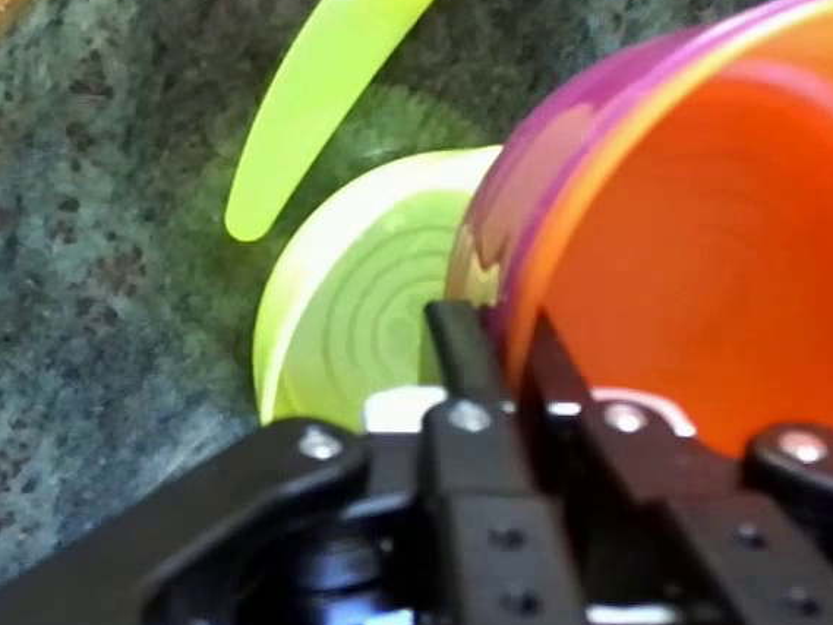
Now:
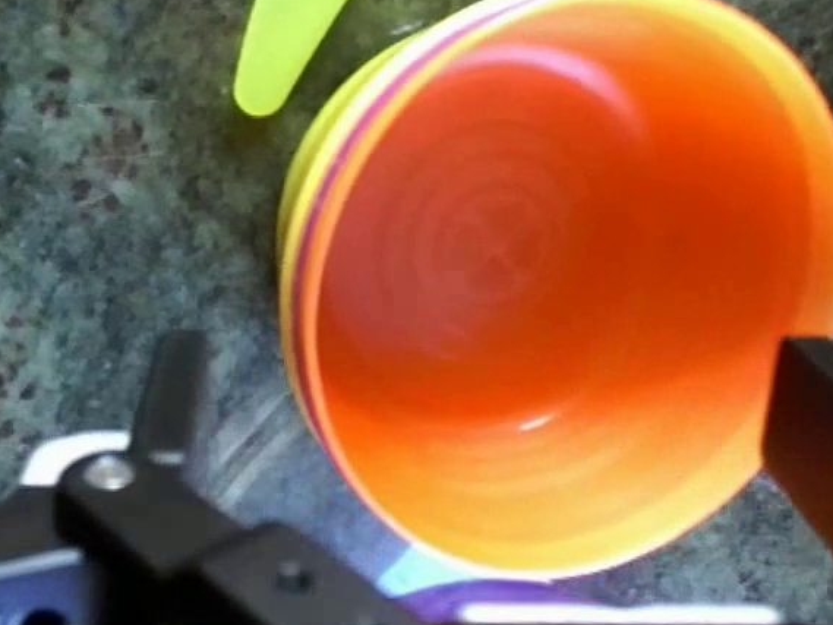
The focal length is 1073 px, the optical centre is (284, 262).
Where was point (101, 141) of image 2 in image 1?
[104, 263]
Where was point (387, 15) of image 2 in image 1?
[362, 150]
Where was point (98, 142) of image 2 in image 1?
[102, 264]
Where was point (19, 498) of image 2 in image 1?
on the gripper
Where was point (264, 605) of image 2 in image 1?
on the gripper
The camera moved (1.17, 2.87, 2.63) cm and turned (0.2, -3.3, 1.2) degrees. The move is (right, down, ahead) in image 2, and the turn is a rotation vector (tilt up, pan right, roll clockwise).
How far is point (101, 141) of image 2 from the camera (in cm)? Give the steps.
In image 1: (104, 263)
Lens distortion: small
Corrected for the turn = (104, 263) rotated by (-0.2, 3.3, -1.2) degrees = (167, 270)
Shift in y = 270 - 141 = 129 px
Pixels from centre = 270 - 262 = 8 px
Depth = (focal length × move down - pixels from centre × move ahead) / shift = (1073 × 2.87 - 8 × 2.63) / 129 = (3079.51 - 21.04) / 129 = 3058.47 / 129 = 23.7 cm
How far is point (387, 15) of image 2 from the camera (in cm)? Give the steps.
In image 1: (362, 150)
Lens distortion: small
Corrected for the turn = (362, 150) rotated by (-0.2, 3.3, -1.2) degrees = (422, 151)
Shift in y = 151 - 15 = 136 px
Pixels from centre = 151 - 262 = -111 px
Depth = (focal length × move down - pixels from centre × move ahead) / shift = (1073 × 2.87 - (-111) × 2.63) / 136 = (3079.51 - (-291.93)) / 136 = 3371.44 / 136 = 24.8 cm
